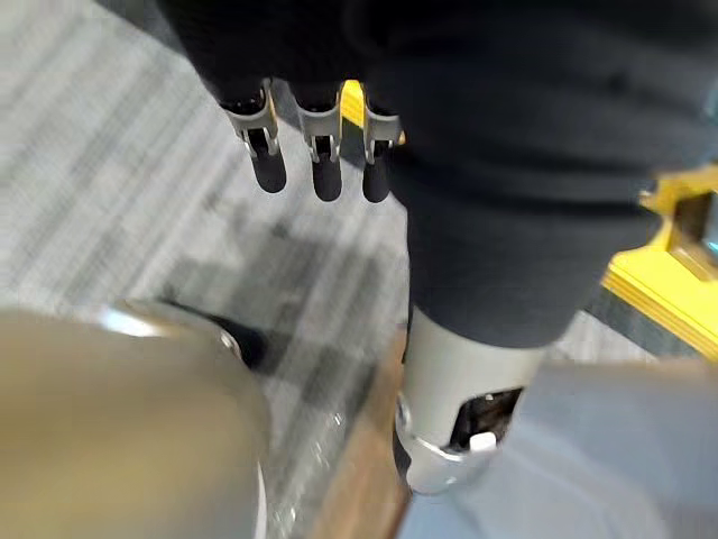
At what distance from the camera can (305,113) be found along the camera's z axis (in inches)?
5.63

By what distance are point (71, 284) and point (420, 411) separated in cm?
55.2

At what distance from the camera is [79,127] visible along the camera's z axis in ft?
1.663

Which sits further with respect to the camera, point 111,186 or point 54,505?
point 111,186

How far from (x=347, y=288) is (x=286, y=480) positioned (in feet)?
0.986

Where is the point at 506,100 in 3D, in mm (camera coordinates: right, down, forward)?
(23, -30, 57)

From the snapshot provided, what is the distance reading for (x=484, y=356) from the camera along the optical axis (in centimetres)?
9.9

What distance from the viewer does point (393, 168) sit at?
7.9 cm

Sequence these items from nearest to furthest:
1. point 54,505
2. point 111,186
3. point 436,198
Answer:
point 436,198, point 54,505, point 111,186

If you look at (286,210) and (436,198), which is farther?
(286,210)

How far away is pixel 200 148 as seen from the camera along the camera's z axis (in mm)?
548

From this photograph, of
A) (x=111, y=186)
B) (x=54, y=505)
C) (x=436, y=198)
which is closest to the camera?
(x=436, y=198)

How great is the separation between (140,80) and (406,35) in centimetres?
66.8

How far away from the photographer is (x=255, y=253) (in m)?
0.541

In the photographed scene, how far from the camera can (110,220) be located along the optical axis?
0.496 metres

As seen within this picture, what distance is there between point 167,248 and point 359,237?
0.300 metres

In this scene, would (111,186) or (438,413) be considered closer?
(438,413)

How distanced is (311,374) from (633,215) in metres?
0.513

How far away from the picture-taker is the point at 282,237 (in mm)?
557

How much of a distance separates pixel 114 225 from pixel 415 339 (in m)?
0.555

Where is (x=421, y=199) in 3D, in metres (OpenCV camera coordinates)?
(0.011, -0.018, 0.074)

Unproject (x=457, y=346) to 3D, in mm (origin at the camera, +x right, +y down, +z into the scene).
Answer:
(26, 20, 100)

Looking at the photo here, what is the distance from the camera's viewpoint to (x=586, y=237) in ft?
0.222
